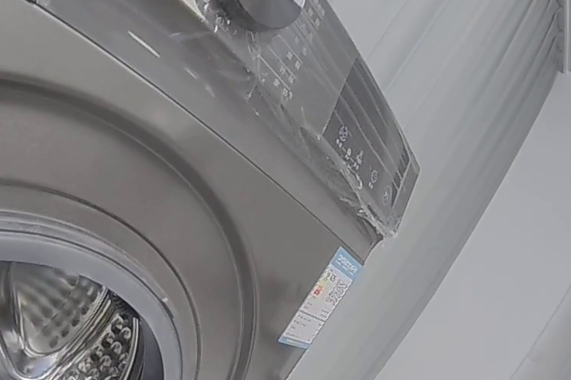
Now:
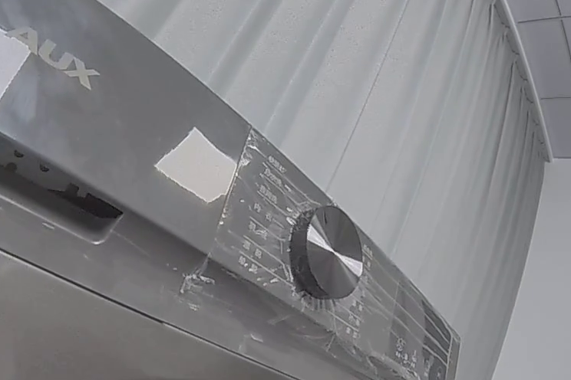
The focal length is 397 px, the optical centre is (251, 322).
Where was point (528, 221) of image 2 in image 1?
[525, 123]
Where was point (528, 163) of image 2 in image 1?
[541, 64]
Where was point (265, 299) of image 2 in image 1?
[168, 3]
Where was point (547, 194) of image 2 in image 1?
[552, 102]
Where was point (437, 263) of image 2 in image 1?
[420, 132]
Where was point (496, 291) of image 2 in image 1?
[474, 181]
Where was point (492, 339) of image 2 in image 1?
[459, 229]
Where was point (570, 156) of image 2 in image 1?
out of view
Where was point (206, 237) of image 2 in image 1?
out of view
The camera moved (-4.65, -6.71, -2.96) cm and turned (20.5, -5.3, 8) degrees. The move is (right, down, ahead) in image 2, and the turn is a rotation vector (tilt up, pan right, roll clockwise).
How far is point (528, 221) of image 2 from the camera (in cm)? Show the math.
Match in image 1: (525, 123)
Lens distortion: too large to triangulate
Depth by eye ≈ 225.1 cm
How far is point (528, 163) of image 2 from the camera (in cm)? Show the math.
Match in image 1: (541, 64)
Lens distortion: too large to triangulate
Depth by eye ≈ 212.4 cm
